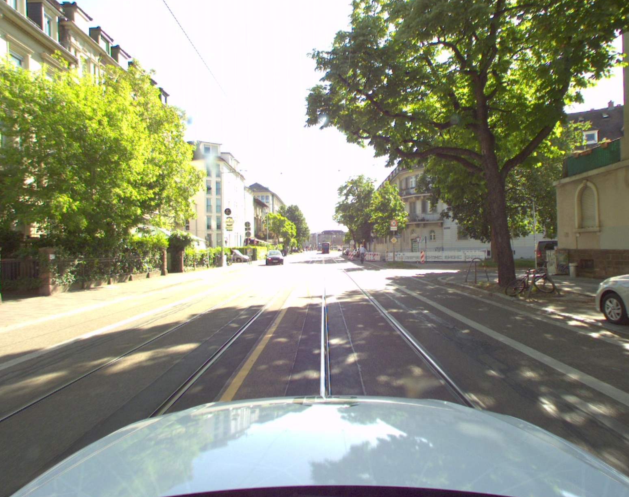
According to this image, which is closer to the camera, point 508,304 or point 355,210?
point 508,304

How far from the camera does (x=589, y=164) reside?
15381 millimetres

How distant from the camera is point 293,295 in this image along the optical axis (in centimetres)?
1318

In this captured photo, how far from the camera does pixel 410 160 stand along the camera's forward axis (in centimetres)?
1764

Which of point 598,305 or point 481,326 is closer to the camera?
point 481,326

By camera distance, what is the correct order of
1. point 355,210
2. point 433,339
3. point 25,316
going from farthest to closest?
point 355,210 > point 25,316 > point 433,339

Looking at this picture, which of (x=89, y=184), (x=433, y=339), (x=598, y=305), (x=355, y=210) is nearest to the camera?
(x=433, y=339)

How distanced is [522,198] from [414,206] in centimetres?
2237

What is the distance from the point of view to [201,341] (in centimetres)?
677

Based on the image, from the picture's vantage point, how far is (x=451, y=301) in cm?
1122

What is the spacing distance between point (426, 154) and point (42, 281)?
1442 centimetres

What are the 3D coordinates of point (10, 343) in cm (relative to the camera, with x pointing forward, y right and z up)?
(705, -536, -166)

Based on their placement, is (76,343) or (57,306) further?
(57,306)

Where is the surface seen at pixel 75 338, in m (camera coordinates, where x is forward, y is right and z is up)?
(7.19, -4.31, -1.62)

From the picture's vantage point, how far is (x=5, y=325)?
8.94 metres

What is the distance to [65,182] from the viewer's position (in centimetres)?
1626

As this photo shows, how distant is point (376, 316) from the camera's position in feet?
28.9

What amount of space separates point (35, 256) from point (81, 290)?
2089mm

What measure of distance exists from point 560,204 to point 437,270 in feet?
32.2

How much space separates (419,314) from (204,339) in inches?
190

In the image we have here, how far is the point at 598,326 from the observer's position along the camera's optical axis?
763 cm

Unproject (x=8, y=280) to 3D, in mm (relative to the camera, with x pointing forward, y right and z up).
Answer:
(14102, -10821, -1133)

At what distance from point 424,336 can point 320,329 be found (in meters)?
1.93
